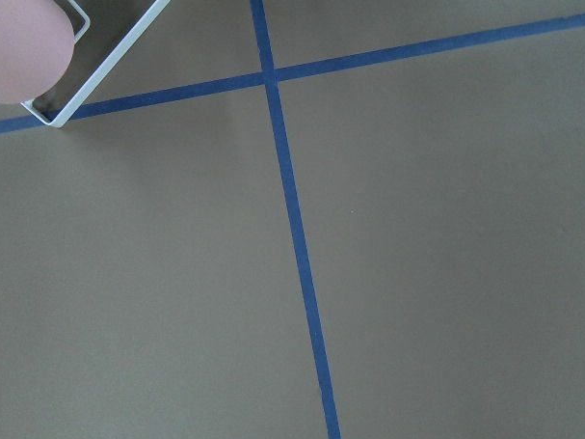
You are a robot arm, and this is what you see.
Operator: need distance the spot at pixel (418,397) to the spot at pixel (285,70)
Give it in centimeters.
Robot: 28.1 cm
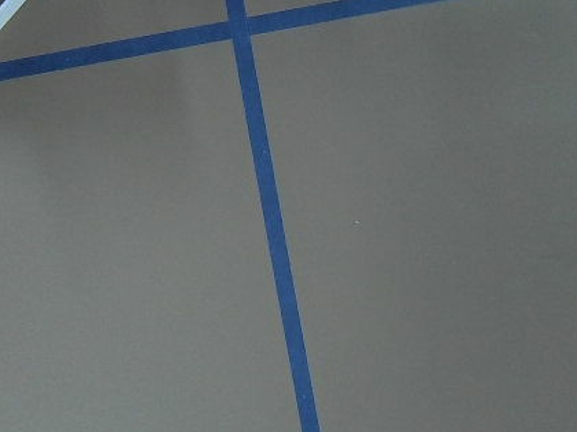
Operator: need distance the spot at pixel (400,95) to the spot at pixel (84,79)
Give it in centimeters.
Robot: 17.2 cm
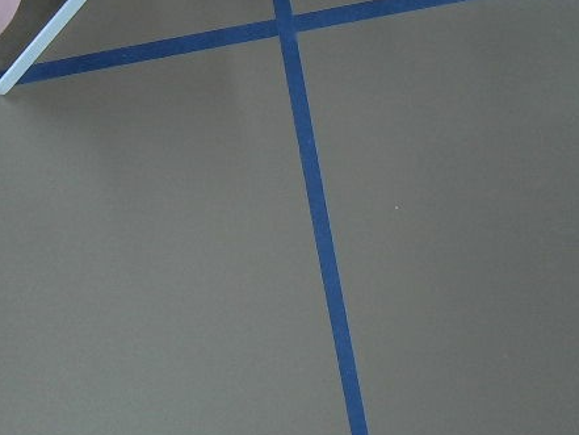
Operator: need distance the spot at pixel (79,280) to the spot at pixel (248,38)
Give it in centimeters.
Robot: 17.3 cm
